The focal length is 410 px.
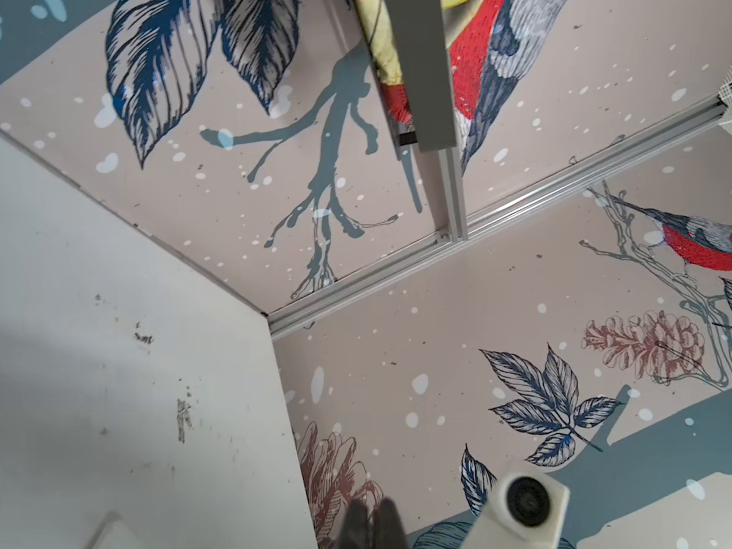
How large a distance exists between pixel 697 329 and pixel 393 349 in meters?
0.494

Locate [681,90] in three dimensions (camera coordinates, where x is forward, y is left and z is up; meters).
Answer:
(0.729, -0.562, 0.306)

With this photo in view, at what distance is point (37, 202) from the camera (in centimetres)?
37.9

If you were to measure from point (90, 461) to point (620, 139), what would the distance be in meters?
0.919

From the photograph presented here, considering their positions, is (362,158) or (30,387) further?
(362,158)

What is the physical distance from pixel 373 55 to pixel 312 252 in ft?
1.510

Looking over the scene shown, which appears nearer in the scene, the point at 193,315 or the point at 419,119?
the point at 419,119

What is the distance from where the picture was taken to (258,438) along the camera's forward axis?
0.581m

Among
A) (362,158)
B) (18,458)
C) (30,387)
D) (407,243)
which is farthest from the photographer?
(407,243)

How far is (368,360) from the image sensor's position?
78.7 cm

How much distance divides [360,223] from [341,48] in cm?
29.8

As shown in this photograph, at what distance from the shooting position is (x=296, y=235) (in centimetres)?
69.7

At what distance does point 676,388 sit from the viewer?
61.8 cm

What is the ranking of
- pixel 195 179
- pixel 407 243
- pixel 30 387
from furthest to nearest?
1. pixel 407 243
2. pixel 195 179
3. pixel 30 387

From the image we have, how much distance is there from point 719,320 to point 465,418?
1.379ft

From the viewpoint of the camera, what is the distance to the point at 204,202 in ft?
1.876

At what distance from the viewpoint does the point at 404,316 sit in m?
0.801

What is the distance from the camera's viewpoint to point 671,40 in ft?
2.063

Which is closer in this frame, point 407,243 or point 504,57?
point 504,57

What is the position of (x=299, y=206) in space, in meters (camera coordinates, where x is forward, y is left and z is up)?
(0.644, 0.104, 0.099)

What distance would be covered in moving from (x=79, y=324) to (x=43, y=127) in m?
0.200

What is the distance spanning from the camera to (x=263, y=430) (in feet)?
1.989

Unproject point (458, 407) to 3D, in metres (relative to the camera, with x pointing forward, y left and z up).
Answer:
(0.703, -0.160, -0.215)
